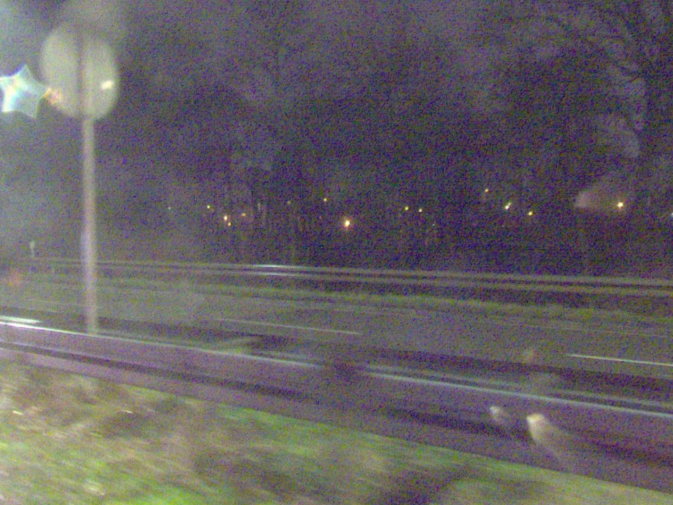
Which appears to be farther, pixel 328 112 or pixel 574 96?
pixel 328 112

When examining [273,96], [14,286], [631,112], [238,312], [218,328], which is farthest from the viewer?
[273,96]

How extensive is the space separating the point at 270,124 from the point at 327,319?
1385 inches

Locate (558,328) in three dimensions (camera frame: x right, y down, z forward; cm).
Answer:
(377, 127, 1286)

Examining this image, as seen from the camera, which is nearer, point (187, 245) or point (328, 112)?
point (187, 245)

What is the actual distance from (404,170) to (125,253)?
613 inches

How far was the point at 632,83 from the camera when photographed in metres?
24.4

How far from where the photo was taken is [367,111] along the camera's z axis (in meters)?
32.1

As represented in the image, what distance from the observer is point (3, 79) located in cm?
5508

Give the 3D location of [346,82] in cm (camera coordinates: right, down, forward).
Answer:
(45, -834, 3517)

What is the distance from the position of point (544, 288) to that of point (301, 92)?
161 feet

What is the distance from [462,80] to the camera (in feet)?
103

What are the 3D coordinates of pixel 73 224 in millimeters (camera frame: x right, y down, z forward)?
(-11641, -1185, 29414)

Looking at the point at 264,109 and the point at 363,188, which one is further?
the point at 264,109

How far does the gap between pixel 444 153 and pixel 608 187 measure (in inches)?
266

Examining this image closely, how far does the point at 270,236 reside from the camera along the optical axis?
24.2 m

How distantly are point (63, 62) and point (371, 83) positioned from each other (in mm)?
29238

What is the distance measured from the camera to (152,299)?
17.0 meters

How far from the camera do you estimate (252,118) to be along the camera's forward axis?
156ft

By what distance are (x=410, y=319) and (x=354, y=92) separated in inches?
857

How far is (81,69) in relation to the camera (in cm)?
495

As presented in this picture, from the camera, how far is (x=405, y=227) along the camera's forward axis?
1186 inches

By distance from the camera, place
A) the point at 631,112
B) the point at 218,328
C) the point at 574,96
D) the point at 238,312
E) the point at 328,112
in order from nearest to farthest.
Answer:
the point at 218,328 → the point at 238,312 → the point at 631,112 → the point at 574,96 → the point at 328,112
